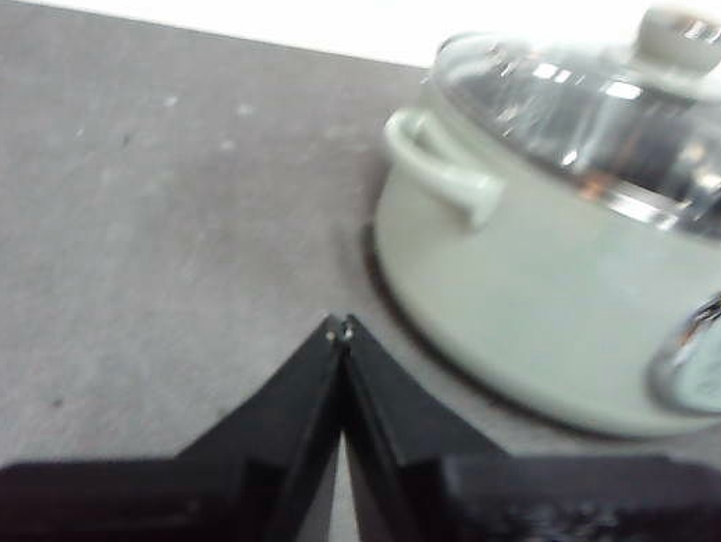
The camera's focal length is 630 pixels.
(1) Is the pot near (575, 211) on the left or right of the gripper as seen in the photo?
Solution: The pot near (575, 211) lies to the gripper's right.
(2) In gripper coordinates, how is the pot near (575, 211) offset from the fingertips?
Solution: It's 100 millimeters right, 23 millimeters down and 136 millimeters forward in the gripper's frame.
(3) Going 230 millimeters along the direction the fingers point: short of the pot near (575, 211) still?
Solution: no
